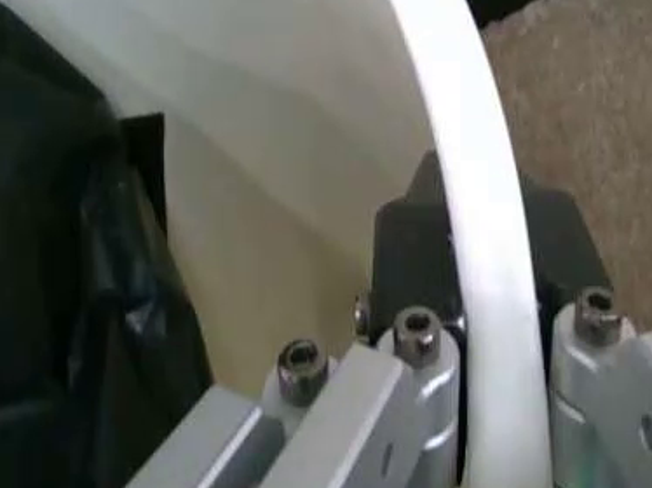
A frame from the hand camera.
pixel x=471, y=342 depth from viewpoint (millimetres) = 95
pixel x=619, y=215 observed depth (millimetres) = 362
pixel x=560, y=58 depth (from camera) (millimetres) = 404
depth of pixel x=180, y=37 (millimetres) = 196
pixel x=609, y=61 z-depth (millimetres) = 387
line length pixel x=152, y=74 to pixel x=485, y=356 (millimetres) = 154
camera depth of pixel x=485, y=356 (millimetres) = 94
